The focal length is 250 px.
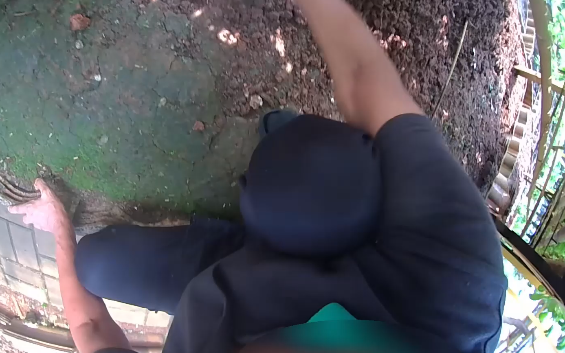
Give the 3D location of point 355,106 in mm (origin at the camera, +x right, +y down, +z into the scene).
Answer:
(74, -69, 236)

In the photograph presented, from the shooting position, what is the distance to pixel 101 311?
257mm

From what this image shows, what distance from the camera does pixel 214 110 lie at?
17.70 inches

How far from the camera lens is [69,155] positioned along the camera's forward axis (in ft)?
1.172

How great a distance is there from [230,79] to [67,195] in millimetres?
433

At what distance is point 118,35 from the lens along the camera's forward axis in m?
0.315

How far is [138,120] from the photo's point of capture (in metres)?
0.382

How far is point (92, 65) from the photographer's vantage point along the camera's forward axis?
30.2 cm

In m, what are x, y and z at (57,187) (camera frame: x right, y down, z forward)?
(-0.477, 0.030, 0.373)

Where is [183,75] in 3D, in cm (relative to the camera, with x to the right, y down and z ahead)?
(-16.9, -17.6, 38.4)

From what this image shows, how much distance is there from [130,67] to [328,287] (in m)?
0.419

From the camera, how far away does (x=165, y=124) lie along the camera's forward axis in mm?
410

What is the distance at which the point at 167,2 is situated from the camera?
1.098 ft

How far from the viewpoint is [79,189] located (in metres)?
0.399
